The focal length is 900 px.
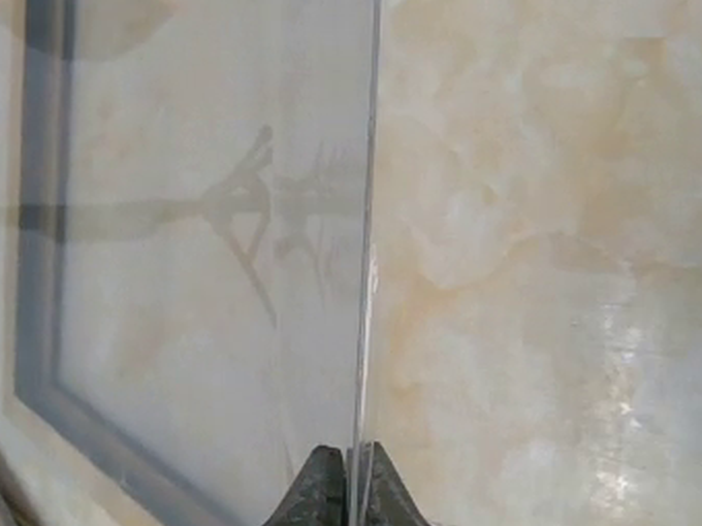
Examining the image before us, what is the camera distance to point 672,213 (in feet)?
0.580

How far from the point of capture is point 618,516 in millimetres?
185

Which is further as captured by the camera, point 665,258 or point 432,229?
point 432,229

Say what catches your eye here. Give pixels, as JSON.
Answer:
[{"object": "thin clear pane", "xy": [374, 87]}]

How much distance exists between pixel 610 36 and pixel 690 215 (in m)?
0.042

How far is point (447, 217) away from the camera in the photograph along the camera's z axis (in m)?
0.226

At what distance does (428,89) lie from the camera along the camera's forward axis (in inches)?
9.05

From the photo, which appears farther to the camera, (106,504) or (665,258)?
(106,504)

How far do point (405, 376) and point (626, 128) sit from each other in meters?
0.089

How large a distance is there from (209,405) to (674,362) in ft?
0.608

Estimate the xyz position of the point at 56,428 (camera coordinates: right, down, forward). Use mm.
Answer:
(-142, 80, 430)

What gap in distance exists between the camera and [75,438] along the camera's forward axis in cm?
41.2

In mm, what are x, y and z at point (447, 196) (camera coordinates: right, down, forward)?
(24, -16, 225)

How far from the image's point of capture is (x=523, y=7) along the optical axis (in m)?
0.206

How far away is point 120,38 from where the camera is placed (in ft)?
1.199

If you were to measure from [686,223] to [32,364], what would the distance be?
364 mm

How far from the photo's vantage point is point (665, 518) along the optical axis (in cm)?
17.7

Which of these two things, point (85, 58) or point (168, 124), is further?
point (85, 58)
